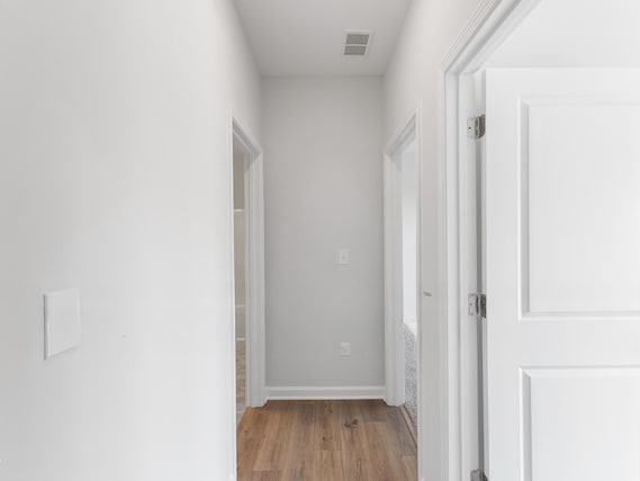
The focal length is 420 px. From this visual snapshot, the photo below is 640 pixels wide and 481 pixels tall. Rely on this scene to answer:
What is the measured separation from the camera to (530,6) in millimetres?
1106

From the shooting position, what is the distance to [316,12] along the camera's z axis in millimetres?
2407

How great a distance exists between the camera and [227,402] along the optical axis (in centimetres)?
204

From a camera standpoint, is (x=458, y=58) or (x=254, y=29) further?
(x=254, y=29)

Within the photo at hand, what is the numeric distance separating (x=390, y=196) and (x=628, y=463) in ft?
7.08

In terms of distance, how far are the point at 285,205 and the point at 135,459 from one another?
8.01 feet

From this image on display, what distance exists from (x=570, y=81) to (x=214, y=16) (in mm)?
1488

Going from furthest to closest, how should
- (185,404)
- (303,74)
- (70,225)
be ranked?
1. (303,74)
2. (185,404)
3. (70,225)

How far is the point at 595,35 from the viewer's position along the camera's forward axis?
152 cm

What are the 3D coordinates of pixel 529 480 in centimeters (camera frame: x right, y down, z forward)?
(76, 87, 150)

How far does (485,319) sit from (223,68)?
1.64 meters

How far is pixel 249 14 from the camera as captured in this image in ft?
7.96

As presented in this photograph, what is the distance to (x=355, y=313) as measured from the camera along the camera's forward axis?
3390 mm

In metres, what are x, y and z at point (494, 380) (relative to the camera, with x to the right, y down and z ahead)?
(0.64, 0.51, 1.52)

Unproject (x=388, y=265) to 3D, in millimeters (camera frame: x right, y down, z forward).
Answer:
(536, 194, 3261)

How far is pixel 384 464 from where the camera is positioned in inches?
94.0

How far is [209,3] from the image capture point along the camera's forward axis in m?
1.80

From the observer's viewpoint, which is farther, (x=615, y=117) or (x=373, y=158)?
(x=373, y=158)

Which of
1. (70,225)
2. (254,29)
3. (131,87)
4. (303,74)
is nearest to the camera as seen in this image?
(70,225)

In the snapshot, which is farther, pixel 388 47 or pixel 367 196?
pixel 367 196

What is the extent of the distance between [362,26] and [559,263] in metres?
1.84

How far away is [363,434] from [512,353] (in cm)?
156

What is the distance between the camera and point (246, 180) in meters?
3.19
